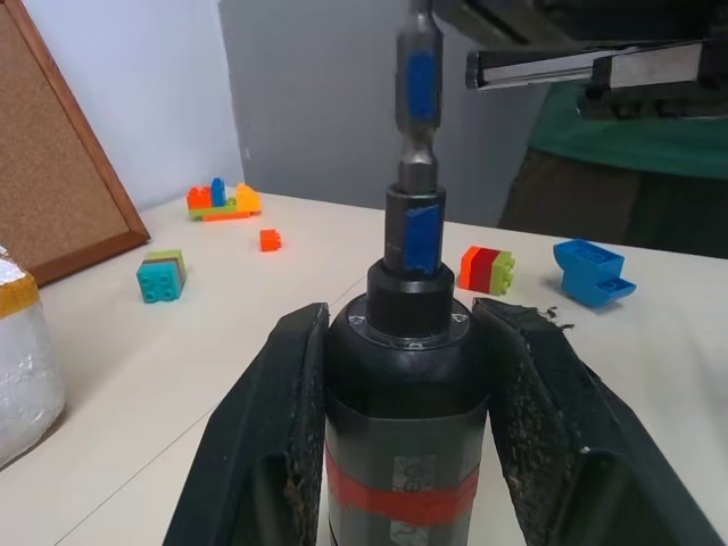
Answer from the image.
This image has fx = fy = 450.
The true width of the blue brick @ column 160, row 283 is 3 centimetres.
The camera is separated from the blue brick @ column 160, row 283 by 41 centimetres.
